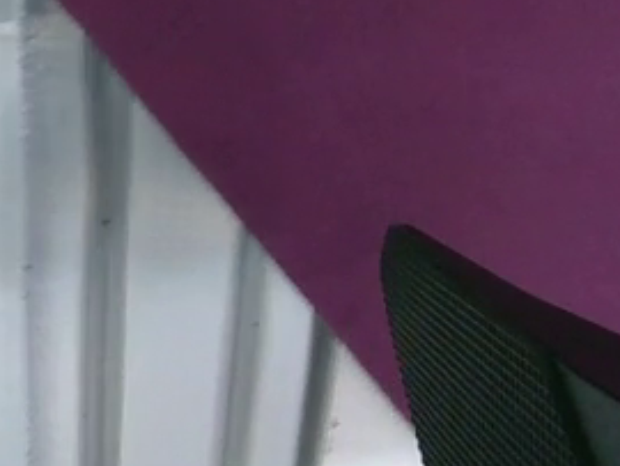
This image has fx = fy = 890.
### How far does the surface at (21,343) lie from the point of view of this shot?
about 18.2 cm

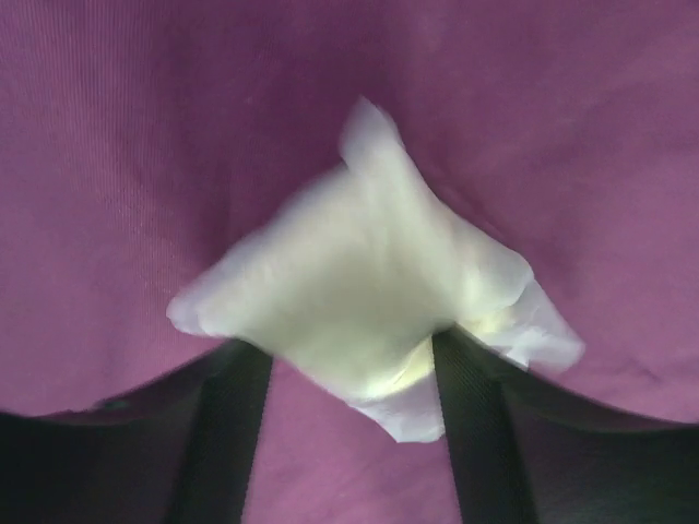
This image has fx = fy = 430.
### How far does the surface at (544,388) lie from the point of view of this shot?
about 8.4 cm

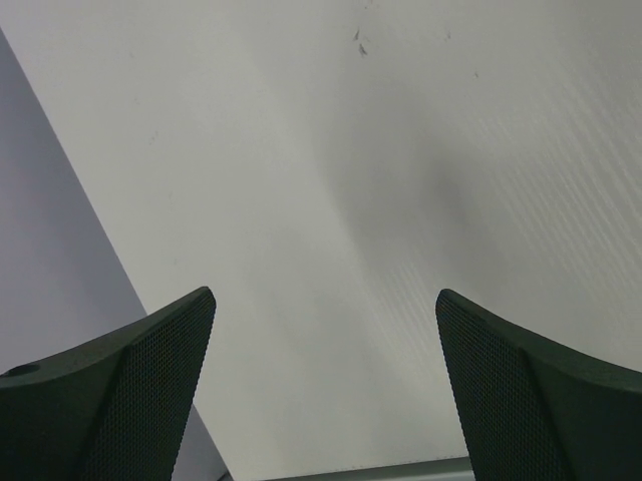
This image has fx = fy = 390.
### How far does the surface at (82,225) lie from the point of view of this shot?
about 37.2 cm

